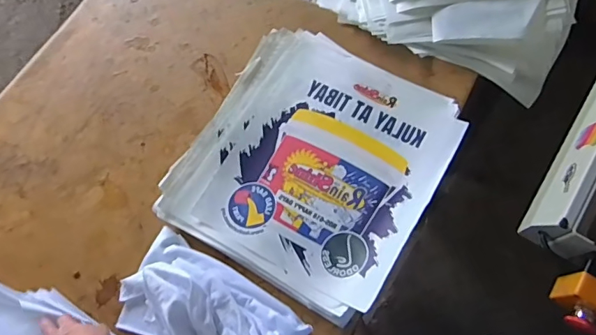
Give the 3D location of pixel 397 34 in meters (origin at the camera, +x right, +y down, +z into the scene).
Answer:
(0.183, -0.243, 0.833)

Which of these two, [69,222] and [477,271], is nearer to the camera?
[69,222]

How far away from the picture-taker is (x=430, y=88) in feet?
2.653

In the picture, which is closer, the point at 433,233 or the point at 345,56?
the point at 345,56

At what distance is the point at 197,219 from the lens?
741 mm

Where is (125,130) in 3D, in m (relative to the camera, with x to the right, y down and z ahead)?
(-0.300, -0.064, 0.833)

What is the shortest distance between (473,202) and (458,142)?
27.89 inches

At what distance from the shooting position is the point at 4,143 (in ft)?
2.739

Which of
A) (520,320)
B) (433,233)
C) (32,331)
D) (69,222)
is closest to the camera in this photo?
(32,331)

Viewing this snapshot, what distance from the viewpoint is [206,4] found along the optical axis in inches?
36.20

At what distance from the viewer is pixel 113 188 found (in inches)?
31.12

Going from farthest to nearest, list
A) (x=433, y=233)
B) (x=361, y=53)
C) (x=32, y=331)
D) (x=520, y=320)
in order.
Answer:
(x=433, y=233) → (x=520, y=320) → (x=361, y=53) → (x=32, y=331)

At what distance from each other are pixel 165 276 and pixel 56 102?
402 mm

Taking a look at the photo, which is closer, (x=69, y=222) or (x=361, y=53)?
(x=69, y=222)

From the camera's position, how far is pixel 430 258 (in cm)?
134.3

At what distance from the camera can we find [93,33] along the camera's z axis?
2.991 ft

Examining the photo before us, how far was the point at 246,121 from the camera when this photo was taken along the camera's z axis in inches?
31.19

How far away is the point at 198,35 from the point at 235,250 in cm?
42.6

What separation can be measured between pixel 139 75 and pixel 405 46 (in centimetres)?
49.2

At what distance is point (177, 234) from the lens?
29.39 inches

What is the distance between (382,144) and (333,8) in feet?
1.012

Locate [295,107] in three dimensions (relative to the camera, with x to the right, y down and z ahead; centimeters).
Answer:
(-0.3, -10.4, 80.0)

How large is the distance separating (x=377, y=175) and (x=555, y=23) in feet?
1.430
